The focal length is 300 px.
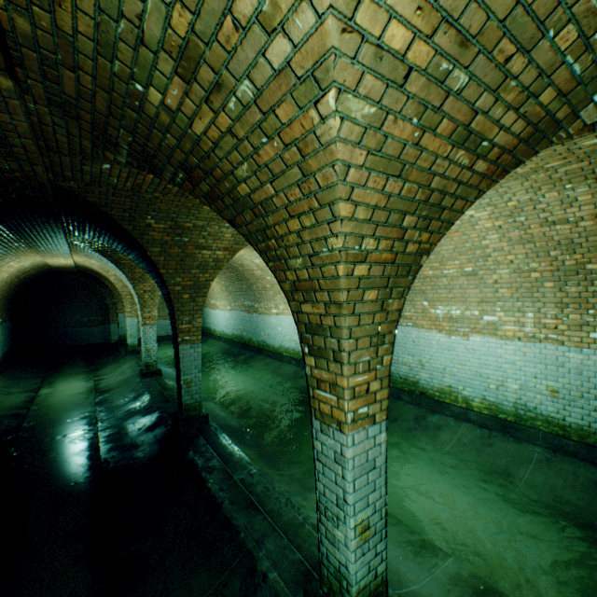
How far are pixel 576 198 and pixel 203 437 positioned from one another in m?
7.35

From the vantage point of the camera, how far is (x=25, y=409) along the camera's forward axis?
29.1 feet

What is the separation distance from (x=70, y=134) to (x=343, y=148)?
2551 mm

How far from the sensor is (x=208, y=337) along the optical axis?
19531mm

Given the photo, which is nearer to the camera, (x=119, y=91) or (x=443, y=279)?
(x=119, y=91)

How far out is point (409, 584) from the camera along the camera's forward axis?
3.14 meters

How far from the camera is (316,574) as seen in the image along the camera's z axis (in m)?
3.05

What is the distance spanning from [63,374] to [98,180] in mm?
13155

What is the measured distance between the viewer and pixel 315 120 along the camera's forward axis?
1.41m

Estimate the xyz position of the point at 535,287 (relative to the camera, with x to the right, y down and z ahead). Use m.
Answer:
(4.17, -0.19, 5.25)

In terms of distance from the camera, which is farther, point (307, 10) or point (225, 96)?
point (225, 96)

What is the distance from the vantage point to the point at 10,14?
59.9 inches

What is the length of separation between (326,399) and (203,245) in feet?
14.5

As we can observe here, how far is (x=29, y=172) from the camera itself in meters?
3.18

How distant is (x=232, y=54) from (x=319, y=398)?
90.5 inches

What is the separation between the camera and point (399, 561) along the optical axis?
3484 millimetres

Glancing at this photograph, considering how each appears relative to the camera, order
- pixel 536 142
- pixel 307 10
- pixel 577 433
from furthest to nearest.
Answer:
pixel 577 433 → pixel 536 142 → pixel 307 10

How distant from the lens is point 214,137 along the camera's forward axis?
192cm

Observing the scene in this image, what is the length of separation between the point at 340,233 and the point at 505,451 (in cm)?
600

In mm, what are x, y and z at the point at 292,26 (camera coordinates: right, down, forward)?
(-23, -1044, 1146)

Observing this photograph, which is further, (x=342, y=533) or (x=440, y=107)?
(x=342, y=533)

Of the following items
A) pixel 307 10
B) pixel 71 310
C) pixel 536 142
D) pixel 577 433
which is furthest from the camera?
pixel 71 310

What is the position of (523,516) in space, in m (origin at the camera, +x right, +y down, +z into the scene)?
(3.27, 3.16, 4.33)
